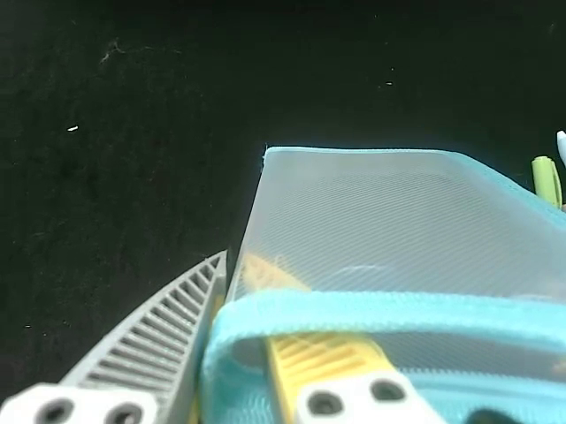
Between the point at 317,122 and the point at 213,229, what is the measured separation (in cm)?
10.0

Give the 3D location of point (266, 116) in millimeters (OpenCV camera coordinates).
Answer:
(-5, -62, 273)

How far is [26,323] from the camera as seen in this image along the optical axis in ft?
0.827

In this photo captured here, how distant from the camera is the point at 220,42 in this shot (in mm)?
282

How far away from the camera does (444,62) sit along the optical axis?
280 mm

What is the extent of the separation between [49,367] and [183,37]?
23.3 cm

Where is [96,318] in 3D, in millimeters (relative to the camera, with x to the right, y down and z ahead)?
(-110, 70, 253)

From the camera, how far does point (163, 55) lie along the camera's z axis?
0.281 meters

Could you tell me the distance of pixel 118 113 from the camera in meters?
0.275

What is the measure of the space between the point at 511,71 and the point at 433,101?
2.34 inches

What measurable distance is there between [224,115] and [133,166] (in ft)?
0.229

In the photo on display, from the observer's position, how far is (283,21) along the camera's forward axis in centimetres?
28.4

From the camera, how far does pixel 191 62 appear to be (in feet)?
0.919

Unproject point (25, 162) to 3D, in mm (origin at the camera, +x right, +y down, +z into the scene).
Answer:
(-165, -30, 269)

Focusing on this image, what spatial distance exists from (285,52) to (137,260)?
6.77 inches

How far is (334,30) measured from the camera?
11.14 inches

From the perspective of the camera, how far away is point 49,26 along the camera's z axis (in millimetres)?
286

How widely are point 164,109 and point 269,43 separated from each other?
0.086 m
